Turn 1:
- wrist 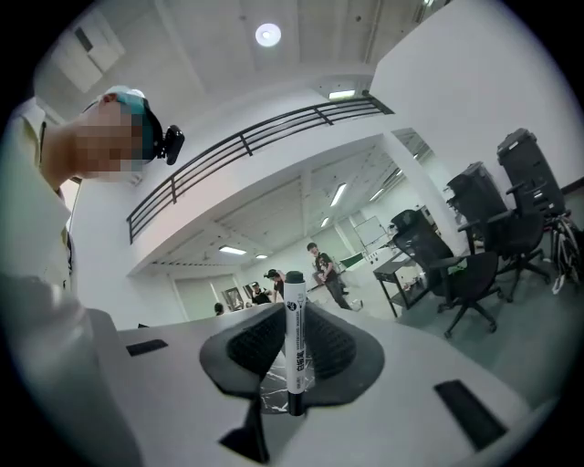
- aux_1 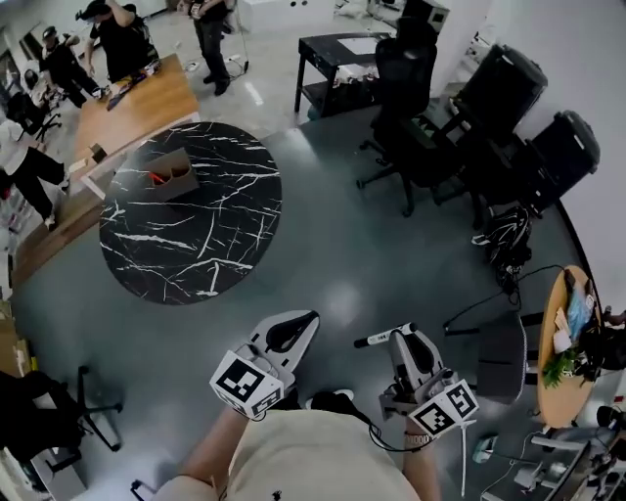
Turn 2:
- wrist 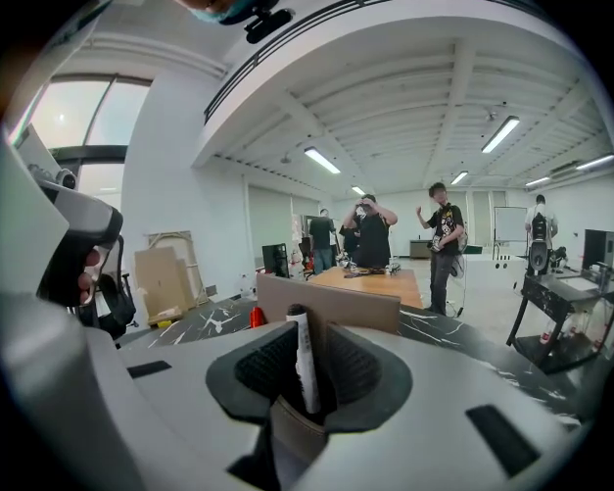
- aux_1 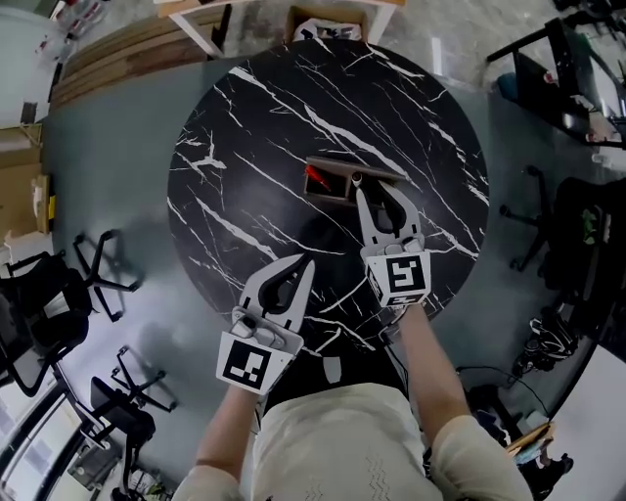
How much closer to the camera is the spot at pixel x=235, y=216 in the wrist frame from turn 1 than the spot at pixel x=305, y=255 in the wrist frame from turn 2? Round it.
1.7m
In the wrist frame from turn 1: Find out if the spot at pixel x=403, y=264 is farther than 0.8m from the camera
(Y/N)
Y
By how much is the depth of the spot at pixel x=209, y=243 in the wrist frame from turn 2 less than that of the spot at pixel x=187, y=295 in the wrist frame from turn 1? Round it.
0.6m
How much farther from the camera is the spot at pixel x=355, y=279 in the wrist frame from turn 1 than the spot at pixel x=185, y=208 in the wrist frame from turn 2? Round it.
1.8m
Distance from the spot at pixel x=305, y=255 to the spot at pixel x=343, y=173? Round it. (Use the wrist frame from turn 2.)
2.7m
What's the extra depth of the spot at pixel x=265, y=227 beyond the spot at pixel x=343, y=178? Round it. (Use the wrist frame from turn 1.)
0.6m
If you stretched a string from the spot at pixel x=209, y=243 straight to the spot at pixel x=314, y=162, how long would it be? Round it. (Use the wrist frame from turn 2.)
2.9m
